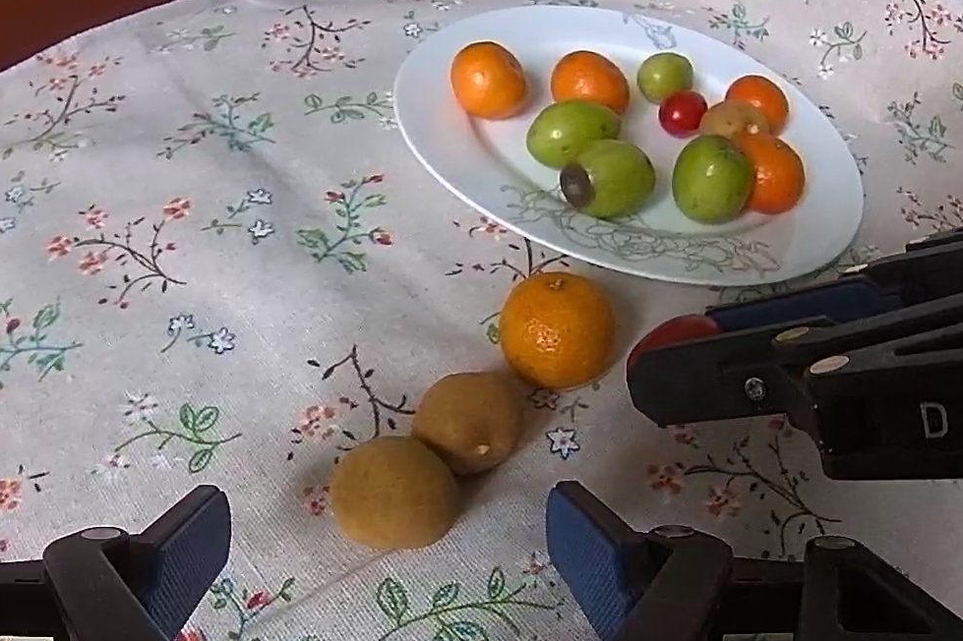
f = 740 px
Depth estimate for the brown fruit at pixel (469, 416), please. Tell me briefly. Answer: That's 18 centimeters.
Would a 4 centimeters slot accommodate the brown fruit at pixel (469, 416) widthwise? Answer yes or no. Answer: Yes
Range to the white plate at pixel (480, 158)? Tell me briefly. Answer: Roughly 27 centimeters from the viewpoint.
